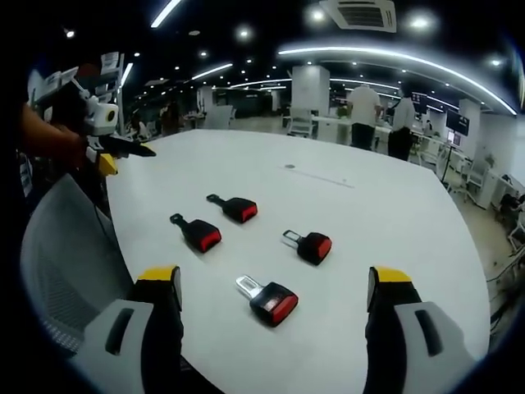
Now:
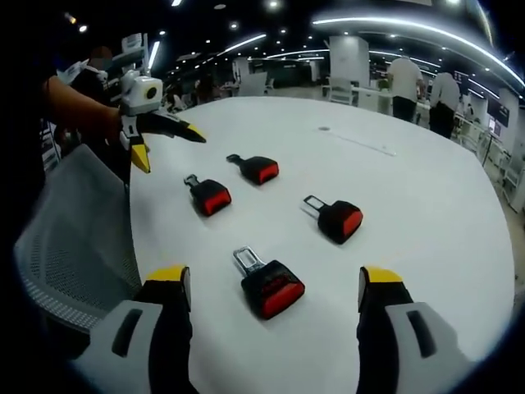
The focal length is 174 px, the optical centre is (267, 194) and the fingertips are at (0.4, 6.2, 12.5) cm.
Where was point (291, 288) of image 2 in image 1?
[289, 300]
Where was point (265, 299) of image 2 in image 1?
[271, 312]
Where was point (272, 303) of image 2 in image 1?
[277, 314]
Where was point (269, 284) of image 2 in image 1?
[271, 300]
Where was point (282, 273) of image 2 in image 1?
[280, 290]
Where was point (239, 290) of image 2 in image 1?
[247, 309]
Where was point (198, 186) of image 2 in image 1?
[189, 226]
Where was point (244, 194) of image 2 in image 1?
[230, 231]
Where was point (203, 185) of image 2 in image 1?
[193, 225]
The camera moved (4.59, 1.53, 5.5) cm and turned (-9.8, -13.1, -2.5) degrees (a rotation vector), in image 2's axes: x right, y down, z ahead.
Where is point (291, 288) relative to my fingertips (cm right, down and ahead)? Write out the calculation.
Same point in image 1: (289, 300)
Lens distortion: significant, but it mostly cancels in the depth
With the camera's turn undone = (289, 300) rotated by (9.8, 13.1, 2.5) degrees = (324, 268)
Disparity in x = 324 - 291 = 33 px
Pixels from centre = 324 - 267 = 57 px
Depth = (focal length * move right - pixels from centre * move ahead) / disparity = (174 * 4.59 - 57 * 5.5) / 33 = (798.66 - 313.5) / 33 = 485.16 / 33 = 14.7 cm
Right of the camera: about 2.3 cm
Down from the camera: about 8.9 cm
From the fingertips = (right, down, depth) - fingertips = (2.3, 8.9, 14.7) - (0.4, 6.2, 12.5) = (1.9, 2.7, 2.2) cm
Between the fingers? no
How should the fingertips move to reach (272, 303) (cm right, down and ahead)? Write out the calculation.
Same point in image 1: (277, 314)
Lens distortion: significant, but it mostly cancels in the depth
With the camera's turn undone = (277, 314) rotated by (9.8, 13.1, 2.5) degrees = (311, 279)
Disparity in x = 311 - 272 = 39 px
Pixels from centre = 311 - 267 = 44 px
Depth = (focal length * move right - pixels from centre * move ahead) / disparity = (174 * 4.59 - 44 * 5.5) / 39 = (798.66 - 242) / 39 = 556.66 / 39 = 14.3 cm
Right of the camera: about 0.5 cm
Down from the camera: about 10.3 cm
From the fingertips = (right, down, depth) - fingertips = (0.5, 10.3, 14.3) - (0.4, 6.2, 12.5) = (0.1, 4.1, 1.8) cm
Between the fingers? no
